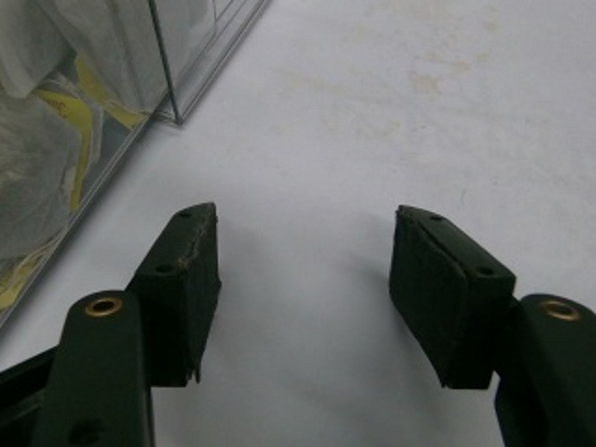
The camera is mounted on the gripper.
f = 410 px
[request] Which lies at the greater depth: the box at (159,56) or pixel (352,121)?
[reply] pixel (352,121)
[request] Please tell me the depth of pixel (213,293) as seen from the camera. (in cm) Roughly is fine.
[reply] approximately 9 cm
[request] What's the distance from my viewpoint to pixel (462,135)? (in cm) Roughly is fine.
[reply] approximately 14 cm
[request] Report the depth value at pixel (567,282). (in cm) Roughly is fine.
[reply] approximately 12 cm
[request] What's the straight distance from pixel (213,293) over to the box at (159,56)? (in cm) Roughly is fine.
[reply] approximately 7 cm
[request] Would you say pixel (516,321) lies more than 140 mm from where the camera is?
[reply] nope
